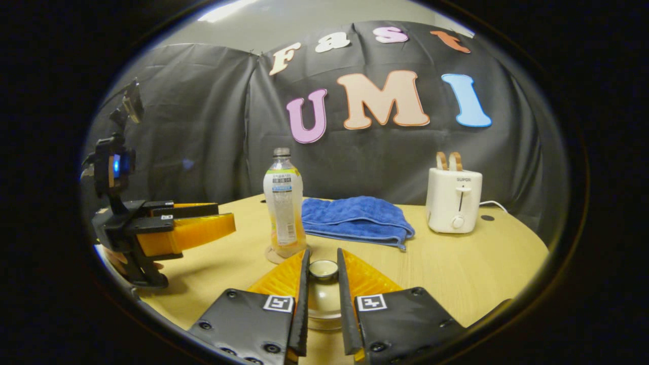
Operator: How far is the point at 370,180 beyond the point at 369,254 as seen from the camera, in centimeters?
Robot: 43.6 cm.
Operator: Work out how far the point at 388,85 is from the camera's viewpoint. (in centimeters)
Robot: 57.3 cm.
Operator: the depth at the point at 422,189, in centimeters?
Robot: 60.1 cm.
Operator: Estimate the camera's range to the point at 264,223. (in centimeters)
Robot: 45.1 cm.
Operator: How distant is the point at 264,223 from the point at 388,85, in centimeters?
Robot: 81.7 cm.
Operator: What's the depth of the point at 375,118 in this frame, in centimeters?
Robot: 64.4 cm.
